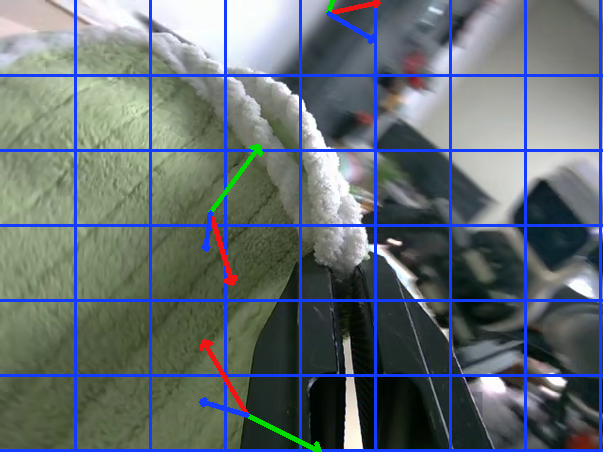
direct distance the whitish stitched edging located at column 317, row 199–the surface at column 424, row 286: 16.4 centimetres
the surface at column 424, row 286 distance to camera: 22.6 centimetres
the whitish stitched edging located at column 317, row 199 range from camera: 8.5 centimetres
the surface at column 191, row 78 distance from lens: 10.5 centimetres
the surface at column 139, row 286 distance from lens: 9.2 centimetres
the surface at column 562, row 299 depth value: 25.4 centimetres
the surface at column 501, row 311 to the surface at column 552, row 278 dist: 3.1 centimetres
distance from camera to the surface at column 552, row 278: 19.0 centimetres
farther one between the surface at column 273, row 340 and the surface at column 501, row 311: the surface at column 501, row 311
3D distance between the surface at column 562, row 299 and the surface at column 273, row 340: 26.6 centimetres
